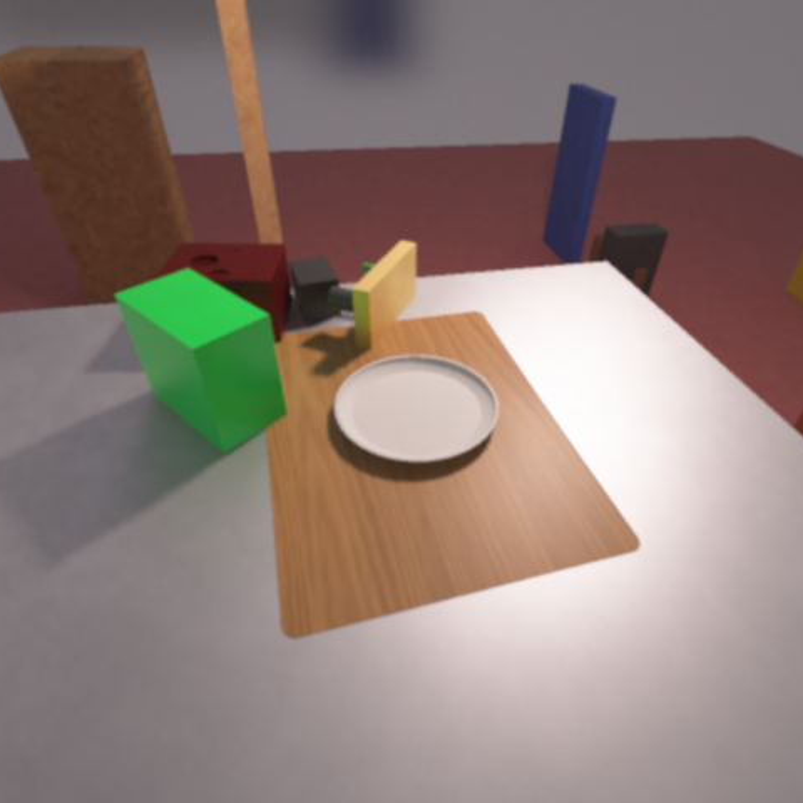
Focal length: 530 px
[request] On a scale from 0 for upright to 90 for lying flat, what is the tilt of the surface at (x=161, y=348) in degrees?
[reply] ~0 deg
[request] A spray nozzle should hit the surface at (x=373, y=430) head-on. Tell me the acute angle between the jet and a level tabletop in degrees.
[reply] ~90 deg
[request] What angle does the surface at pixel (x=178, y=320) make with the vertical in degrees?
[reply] ~90 deg
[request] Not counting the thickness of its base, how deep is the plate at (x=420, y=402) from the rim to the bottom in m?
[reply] ~0.010 m
